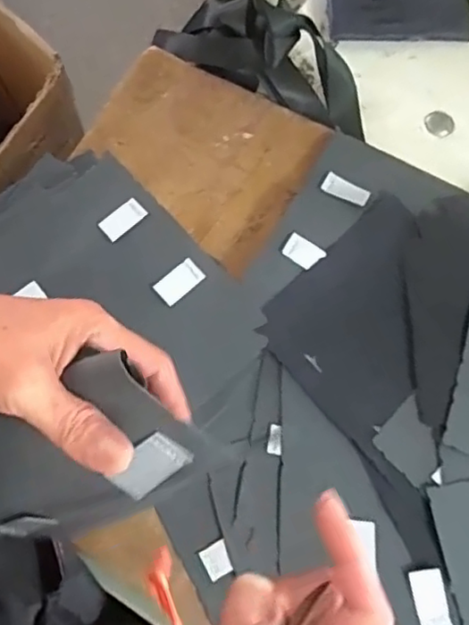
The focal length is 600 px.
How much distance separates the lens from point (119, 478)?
0.263 metres

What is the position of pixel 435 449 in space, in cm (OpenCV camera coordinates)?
(13.8, 9.2, 47.6)

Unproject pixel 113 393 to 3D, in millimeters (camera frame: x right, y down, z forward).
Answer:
(-49, 31, 241)

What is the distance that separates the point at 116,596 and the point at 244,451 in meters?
0.137

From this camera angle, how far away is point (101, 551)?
0.452 m

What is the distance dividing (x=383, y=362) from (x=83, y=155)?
0.300 meters

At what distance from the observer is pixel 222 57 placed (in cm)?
51.7

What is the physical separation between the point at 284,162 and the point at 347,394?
19.8 cm

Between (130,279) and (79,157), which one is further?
(79,157)

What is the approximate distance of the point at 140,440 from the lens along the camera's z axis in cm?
25.0

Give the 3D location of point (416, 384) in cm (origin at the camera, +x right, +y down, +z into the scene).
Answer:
(13.0, 4.8, 48.4)

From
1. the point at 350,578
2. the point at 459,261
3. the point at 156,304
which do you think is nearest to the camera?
the point at 350,578

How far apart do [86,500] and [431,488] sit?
27.0 centimetres

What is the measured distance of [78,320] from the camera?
0.824 feet

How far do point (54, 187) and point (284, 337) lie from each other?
8.75 inches

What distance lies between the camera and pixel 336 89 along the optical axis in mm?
529

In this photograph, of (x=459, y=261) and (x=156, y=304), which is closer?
(x=156, y=304)

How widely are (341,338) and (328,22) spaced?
0.308m

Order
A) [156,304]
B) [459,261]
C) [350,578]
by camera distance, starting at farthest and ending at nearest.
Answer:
[459,261], [156,304], [350,578]

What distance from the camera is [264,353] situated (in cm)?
47.4

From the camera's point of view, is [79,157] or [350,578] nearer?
[350,578]

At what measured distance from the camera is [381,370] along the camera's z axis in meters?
0.485

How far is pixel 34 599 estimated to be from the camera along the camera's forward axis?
14.88 inches
